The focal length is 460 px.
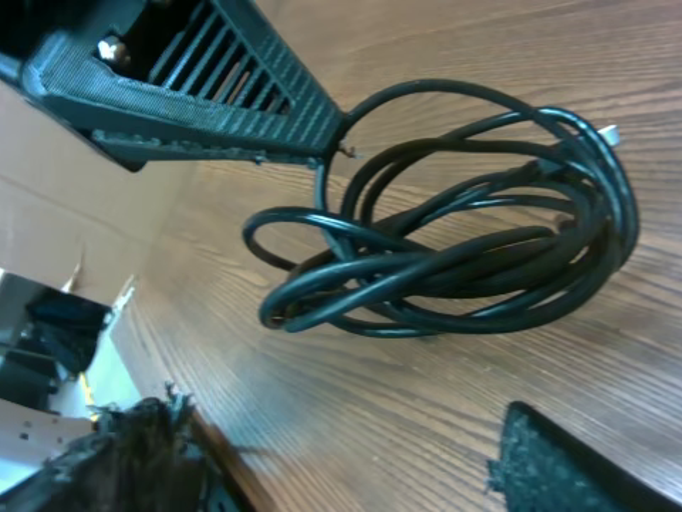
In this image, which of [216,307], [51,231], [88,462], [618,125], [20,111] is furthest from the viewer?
[51,231]

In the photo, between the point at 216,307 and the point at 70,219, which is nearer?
the point at 216,307

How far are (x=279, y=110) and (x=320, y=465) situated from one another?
0.381m

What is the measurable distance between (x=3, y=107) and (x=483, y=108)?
783 millimetres

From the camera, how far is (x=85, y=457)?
0.067 meters

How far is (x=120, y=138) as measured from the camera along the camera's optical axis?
144 millimetres

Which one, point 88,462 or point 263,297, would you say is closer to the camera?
point 88,462

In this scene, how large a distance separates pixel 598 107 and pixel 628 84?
0.026m

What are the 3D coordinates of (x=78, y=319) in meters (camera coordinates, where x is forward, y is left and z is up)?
(3.184, 1.818, -0.438)

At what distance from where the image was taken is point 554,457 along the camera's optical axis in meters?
0.072

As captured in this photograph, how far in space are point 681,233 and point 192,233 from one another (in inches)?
29.24

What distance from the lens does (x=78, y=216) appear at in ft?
2.871

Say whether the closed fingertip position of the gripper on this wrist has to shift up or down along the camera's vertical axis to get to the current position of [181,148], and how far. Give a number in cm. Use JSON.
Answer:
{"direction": "up", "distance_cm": 6.8}

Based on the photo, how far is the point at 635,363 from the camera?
288 millimetres

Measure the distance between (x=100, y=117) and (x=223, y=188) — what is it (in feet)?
2.371

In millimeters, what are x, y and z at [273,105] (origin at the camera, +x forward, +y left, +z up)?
(136, 20, 44)

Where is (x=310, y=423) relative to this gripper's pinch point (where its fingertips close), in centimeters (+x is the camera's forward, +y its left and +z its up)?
(36.8, 3.1, -13.3)

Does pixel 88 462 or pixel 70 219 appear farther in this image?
pixel 70 219

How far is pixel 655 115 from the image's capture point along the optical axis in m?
0.339

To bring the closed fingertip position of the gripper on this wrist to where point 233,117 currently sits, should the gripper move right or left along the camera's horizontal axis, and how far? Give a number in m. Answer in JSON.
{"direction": "left", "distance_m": 0.030}

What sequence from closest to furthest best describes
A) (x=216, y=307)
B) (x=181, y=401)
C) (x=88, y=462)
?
(x=88, y=462) < (x=181, y=401) < (x=216, y=307)

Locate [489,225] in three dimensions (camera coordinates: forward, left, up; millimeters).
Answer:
(404, -130, 27)

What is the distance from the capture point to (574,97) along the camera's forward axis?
39.4 centimetres

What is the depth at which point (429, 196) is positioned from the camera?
46.8cm

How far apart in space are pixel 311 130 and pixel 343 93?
57.2 cm

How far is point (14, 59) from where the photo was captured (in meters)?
0.121

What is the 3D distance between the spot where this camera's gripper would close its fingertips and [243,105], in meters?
0.092
